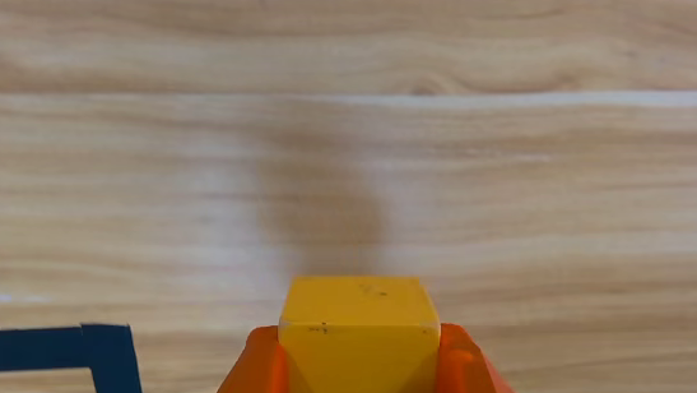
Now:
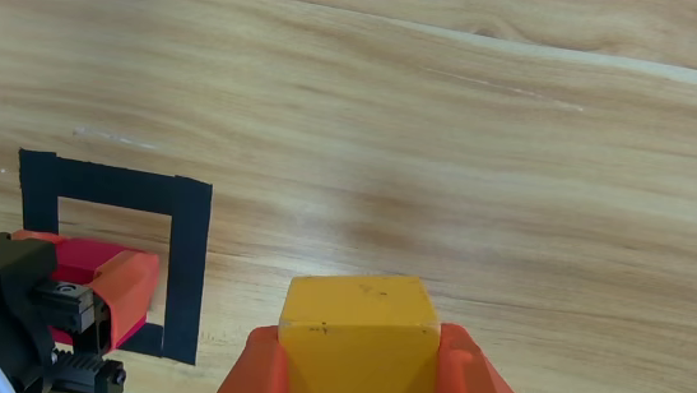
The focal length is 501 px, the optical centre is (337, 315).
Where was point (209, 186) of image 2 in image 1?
[126, 328]
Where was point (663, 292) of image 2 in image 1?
[655, 327]
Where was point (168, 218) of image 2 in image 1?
[86, 371]
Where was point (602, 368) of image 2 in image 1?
out of view
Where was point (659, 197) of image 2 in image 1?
[642, 234]
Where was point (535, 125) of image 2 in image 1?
[497, 186]
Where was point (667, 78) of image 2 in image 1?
[637, 106]
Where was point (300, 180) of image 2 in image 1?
[233, 299]
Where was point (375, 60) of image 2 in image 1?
[292, 148]
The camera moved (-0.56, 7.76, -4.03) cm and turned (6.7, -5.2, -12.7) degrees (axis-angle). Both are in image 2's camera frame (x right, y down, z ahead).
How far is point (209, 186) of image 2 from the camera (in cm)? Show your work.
In image 1: (126, 328)
Lens distortion: small
With the camera's turn undone = (126, 328) rotated by (-6.7, 5.2, 12.7) degrees = (172, 345)
Parallax in y = 345 - 186 = 159 px
Pixels from centre = 345 - 315 = 30 px
Depth = (focal length * move down - pixels from centre * move ahead) / parallax = (501 * 7.76 - 30 * (-4.03)) / 159 = (3887.76 - (-120.9)) / 159 = 4008.66 / 159 = 25.2 cm
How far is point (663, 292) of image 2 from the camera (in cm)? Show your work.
In image 1: (655, 327)
Lens distortion: small
With the camera's turn undone = (655, 327) rotated by (-6.7, 5.2, 12.7) degrees = (711, 470)
Parallax in y = 470 - 292 = 178 px
Pixels from centre = 470 - 315 = 155 px
Depth = (focal length * move down - pixels from centre * move ahead) / parallax = (501 * 7.76 - 155 * (-4.03)) / 178 = (3887.76 - (-624.65)) / 178 = 4512.41 / 178 = 25.4 cm
